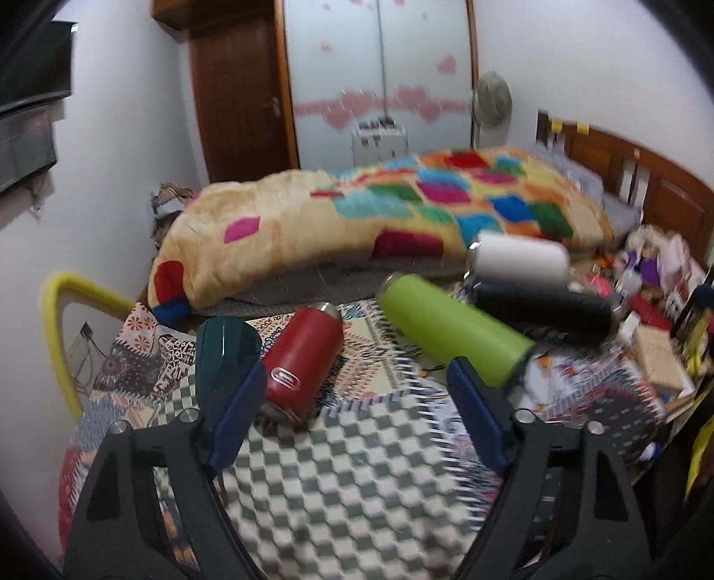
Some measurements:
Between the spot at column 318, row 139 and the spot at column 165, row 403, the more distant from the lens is the spot at column 318, row 139.
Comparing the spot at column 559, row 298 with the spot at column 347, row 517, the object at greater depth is the spot at column 559, row 298.
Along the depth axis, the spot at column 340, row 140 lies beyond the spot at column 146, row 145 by 2.0 feet.
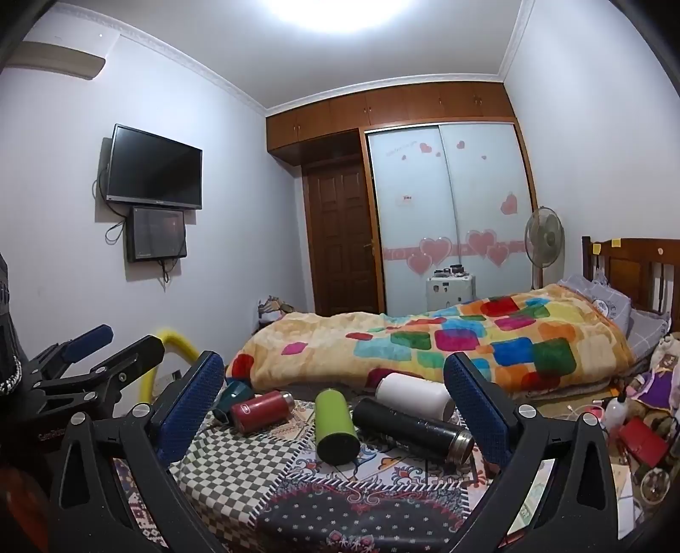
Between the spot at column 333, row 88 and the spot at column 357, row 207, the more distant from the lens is the spot at column 357, row 207.
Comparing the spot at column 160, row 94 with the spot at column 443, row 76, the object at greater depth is the spot at column 443, row 76.
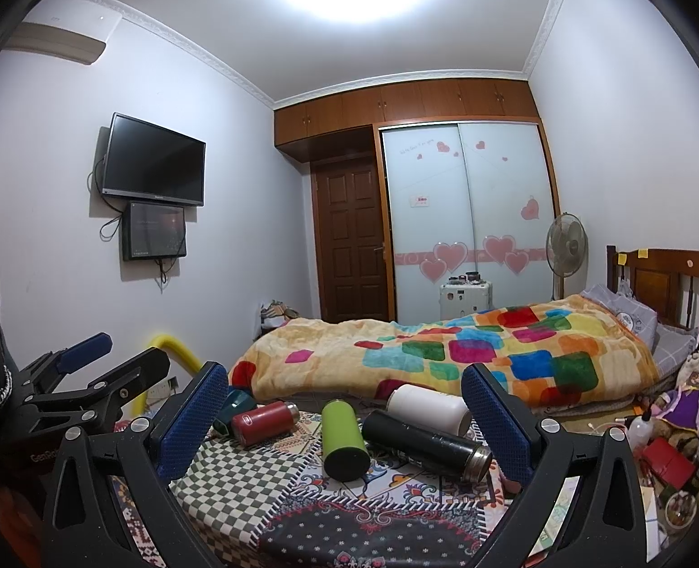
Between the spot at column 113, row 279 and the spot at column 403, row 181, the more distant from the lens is the spot at column 403, row 181.
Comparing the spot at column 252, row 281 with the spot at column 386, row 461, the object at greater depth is the spot at column 252, row 281.
